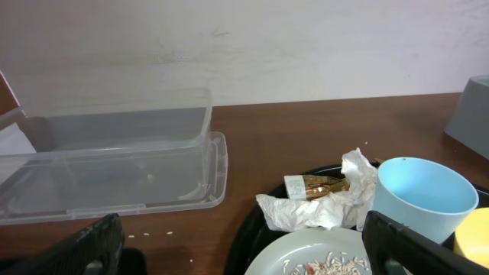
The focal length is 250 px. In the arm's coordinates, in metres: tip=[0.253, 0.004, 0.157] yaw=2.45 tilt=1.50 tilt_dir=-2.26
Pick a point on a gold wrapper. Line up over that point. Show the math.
Gold wrapper: at (310, 186)
Going straight down, the gripper lands: below the picture
Offset right in the picture ≈ 0.077 m
Offset up in the picture ≈ 0.172 m
Picture right, in the arm's axes = (cos(yaw), sin(yaw)) = (cos(2.45), sin(2.45)) = (-0.770, 0.638)
Picture up, in the arm's axes = (-sin(yaw), cos(yaw)) = (-0.638, -0.770)
Move = offset right * picture right + offset up * picture up = 0.077 * (-0.770, 0.638) + 0.172 * (-0.638, -0.770) = (-0.169, -0.083) m
Target = tip + move = (0.253, 0.004) + (-0.169, -0.083) = (0.084, -0.079) m
Length of the move = sqrt((-0.169)^2 + (-0.083)^2) = 0.188 m
Lined up before the move (within 0.02 m)? 0.188 >= 0.02, so no
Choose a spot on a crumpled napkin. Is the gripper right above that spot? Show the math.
Crumpled napkin: at (321, 210)
Going straight down, the gripper lands: below the picture
Offset right in the picture ≈ 0.077 m
Offset up in the picture ≈ 0.126 m
Picture right, in the arm's axes = (cos(yaw), sin(yaw)) = (cos(2.45), sin(2.45)) = (-0.770, 0.638)
Picture up, in the arm's axes = (-sin(yaw), cos(yaw)) = (-0.638, -0.770)
Move = offset right * picture right + offset up * picture up = 0.077 * (-0.770, 0.638) + 0.126 * (-0.638, -0.770) = (-0.140, -0.048) m
Target = tip + move = (0.253, 0.004) + (-0.140, -0.048) = (0.113, -0.044) m
Length of the move = sqrt((-0.140)^2 + (-0.048)^2) = 0.148 m
Lined up (within 0.02 m)? 0.148 >= 0.02, so no
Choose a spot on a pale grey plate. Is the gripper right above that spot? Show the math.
Pale grey plate: at (279, 256)
Going straight down, the gripper lands: below the picture
Offset right in the picture ≈ 0.028 m
Offset up in the picture ≈ 0.087 m
Picture right, in the arm's axes = (cos(yaw), sin(yaw)) = (cos(2.45), sin(2.45)) = (-0.770, 0.638)
Picture up, in the arm's axes = (-sin(yaw), cos(yaw)) = (-0.638, -0.770)
Move = offset right * picture right + offset up * picture up = 0.028 * (-0.770, 0.638) + 0.087 * (-0.638, -0.770) = (-0.077, -0.049) m
Target = tip + move = (0.253, 0.004) + (-0.077, -0.049) = (0.176, -0.045) m
Length of the move = sqrt((-0.077)^2 + (-0.049)^2) = 0.091 m
Lined up (within 0.02 m)? 0.091 >= 0.02, so no
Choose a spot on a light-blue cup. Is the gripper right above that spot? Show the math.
Light-blue cup: at (420, 199)
Going straight down, the gripper lands: below the picture
Offset right in the picture ≈ 0.181 m
Offset up in the picture ≈ 0.126 m
Picture right, in the arm's axes = (cos(yaw), sin(yaw)) = (cos(2.45), sin(2.45)) = (-0.770, 0.638)
Picture up, in the arm's axes = (-sin(yaw), cos(yaw)) = (-0.638, -0.770)
Move = offset right * picture right + offset up * picture up = 0.181 * (-0.770, 0.638) + 0.126 * (-0.638, -0.770) = (-0.220, 0.018) m
Target = tip + move = (0.253, 0.004) + (-0.220, 0.018) = (0.033, 0.022) m
Length of the move = sqrt((-0.220)^2 + 0.018^2) = 0.221 m
Lined up (within 0.02 m)? 0.221 >= 0.02, so no
